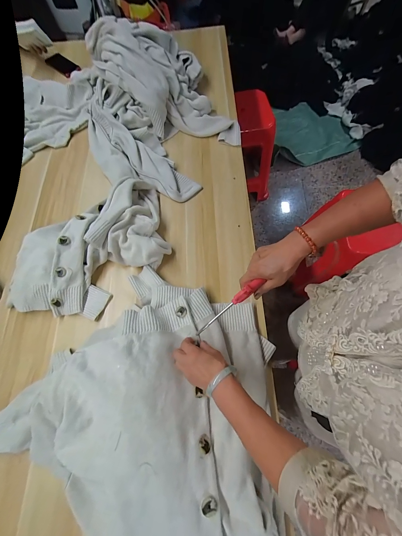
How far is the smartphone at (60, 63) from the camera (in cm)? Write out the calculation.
Edge pixels: (44, 59), (80, 69)
True size parallel to the image plane ≈ 16.6 cm
Size in pixels = √((80 − 44)² + (69 − 59)²) = 37 px
Focal length ≈ 220 px
Depth = focal length × true size / size in pixels = 220 × 16.6 / 37 = 98.7 cm
